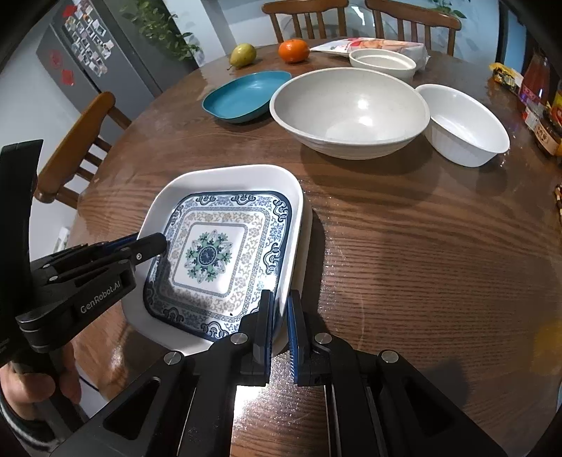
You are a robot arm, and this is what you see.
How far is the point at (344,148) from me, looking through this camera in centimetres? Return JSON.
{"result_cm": 13.8}

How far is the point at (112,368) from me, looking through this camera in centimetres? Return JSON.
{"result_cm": 14.8}

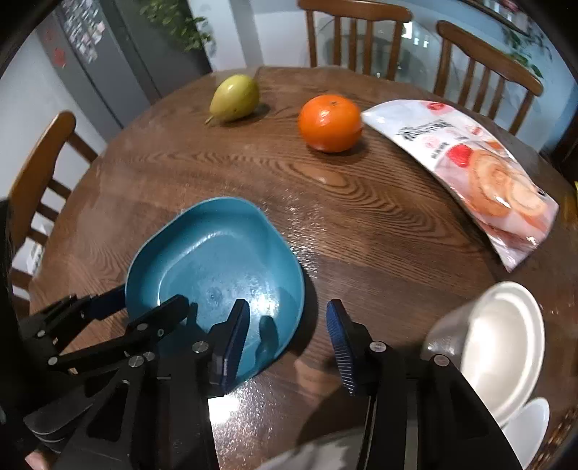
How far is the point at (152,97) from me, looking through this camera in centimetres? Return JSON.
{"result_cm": 73.1}

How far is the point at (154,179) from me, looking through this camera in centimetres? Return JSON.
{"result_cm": 22.7}

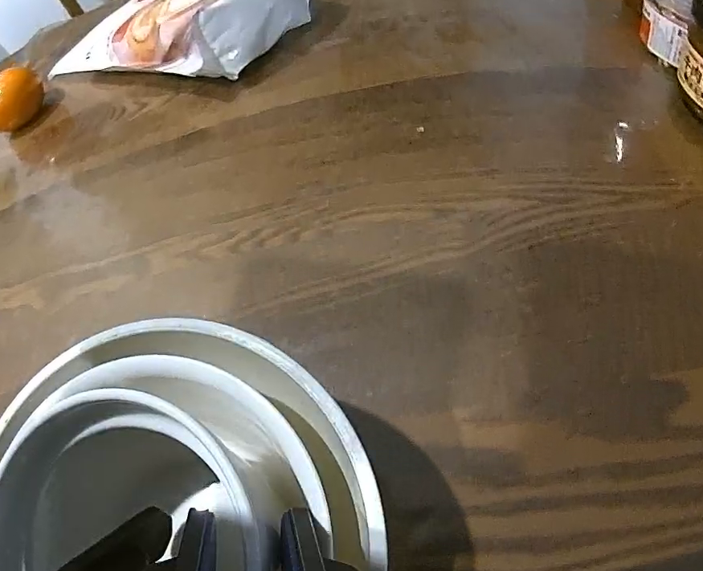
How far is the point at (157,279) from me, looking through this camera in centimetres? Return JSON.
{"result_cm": 23.0}

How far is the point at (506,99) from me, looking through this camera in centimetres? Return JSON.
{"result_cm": 26.0}

